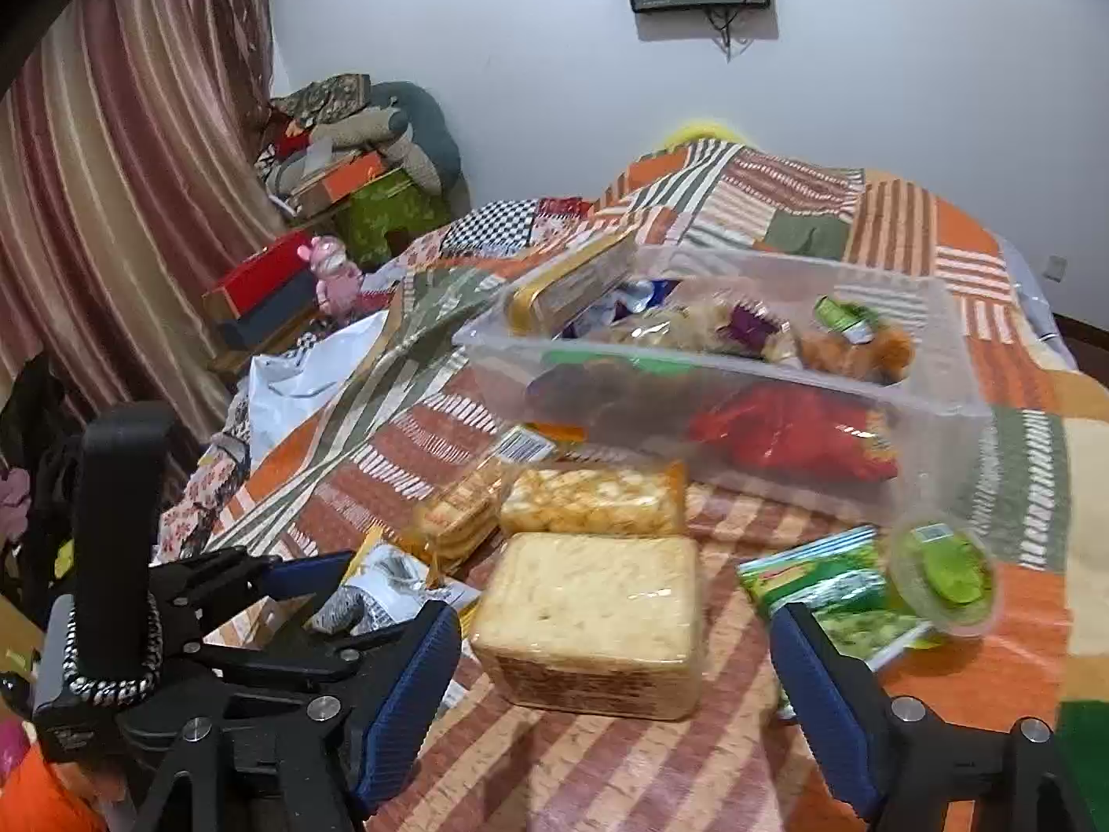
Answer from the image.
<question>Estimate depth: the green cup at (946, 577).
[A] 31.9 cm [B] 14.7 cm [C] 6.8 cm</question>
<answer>B</answer>
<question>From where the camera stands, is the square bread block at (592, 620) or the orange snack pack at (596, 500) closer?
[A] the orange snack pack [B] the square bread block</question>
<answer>B</answer>
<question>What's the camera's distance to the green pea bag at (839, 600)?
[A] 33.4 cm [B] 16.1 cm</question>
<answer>B</answer>
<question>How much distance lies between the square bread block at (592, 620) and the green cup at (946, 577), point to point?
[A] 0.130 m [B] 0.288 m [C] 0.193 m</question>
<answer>A</answer>
